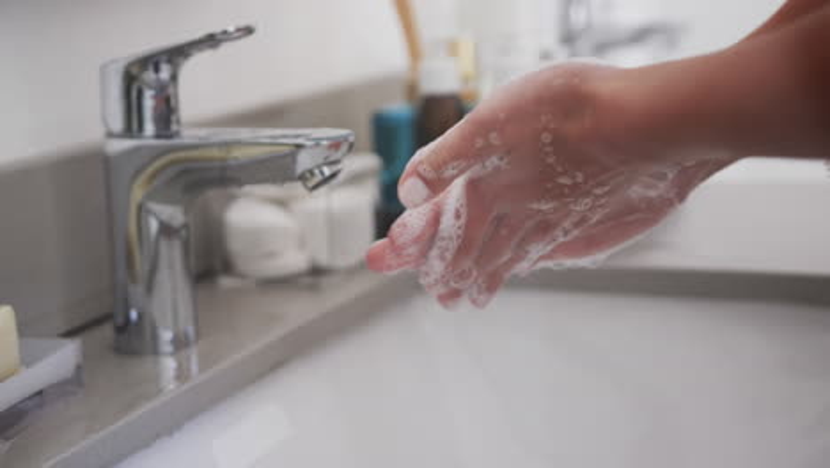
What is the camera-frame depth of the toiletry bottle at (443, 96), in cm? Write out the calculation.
Edge pixels: (432, 57), (432, 141)
Physical size across the view ≈ 7.8 cm
Size in the image = 141 - 57 = 84 px
Focal length ≈ 1030 px
Distance = focal length * physical size / size in the image = 1030 * 7.8 / 84 = 95.6 cm
